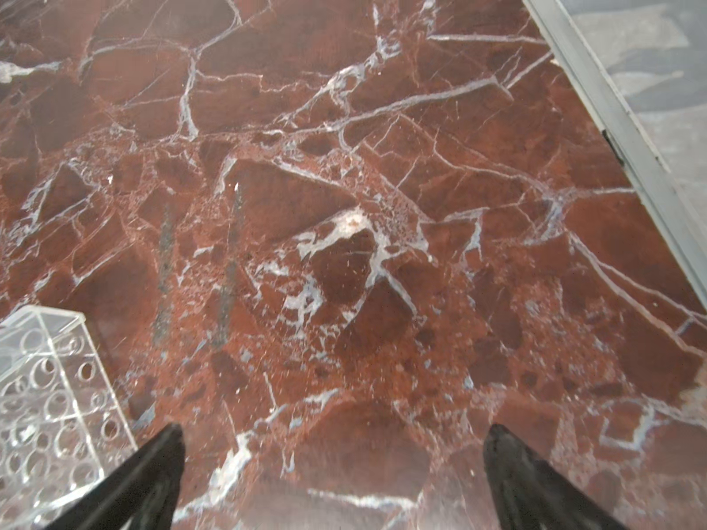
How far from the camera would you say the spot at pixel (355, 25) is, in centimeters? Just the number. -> 24.3
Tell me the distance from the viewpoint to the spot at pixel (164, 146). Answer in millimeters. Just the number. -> 219
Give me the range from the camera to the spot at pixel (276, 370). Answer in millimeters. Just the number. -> 178
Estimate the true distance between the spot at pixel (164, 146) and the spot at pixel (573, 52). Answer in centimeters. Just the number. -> 31.4
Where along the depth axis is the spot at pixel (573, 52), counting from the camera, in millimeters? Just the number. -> 236
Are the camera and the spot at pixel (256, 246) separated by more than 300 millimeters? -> No
